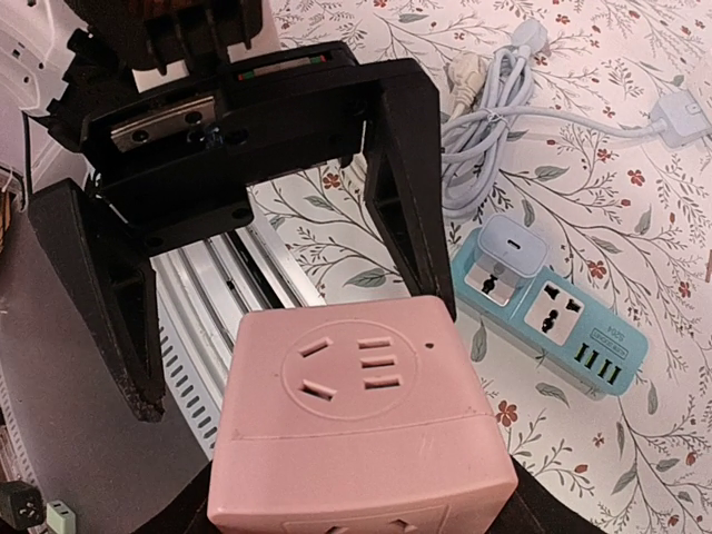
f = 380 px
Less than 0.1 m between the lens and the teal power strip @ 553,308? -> no
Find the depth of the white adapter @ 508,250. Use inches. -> 8.2 in
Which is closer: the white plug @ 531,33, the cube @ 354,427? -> the cube
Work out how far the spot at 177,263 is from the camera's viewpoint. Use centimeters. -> 34.6 cm
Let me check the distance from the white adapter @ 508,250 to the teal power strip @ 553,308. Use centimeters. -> 6.4 cm
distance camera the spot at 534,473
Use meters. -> 0.234 m
